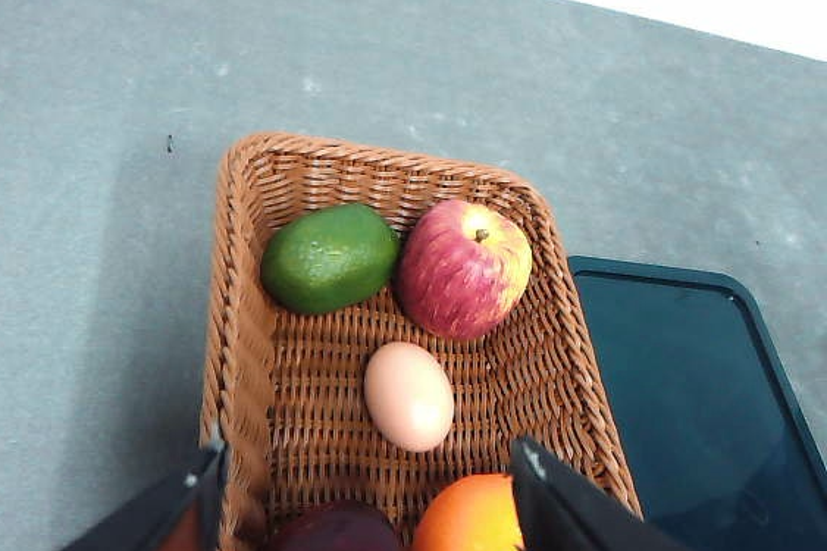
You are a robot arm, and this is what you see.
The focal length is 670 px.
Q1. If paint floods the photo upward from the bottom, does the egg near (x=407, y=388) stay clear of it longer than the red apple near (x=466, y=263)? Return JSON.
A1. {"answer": "no"}

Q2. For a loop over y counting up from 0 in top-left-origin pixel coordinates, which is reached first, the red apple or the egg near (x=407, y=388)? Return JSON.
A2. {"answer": "the red apple"}

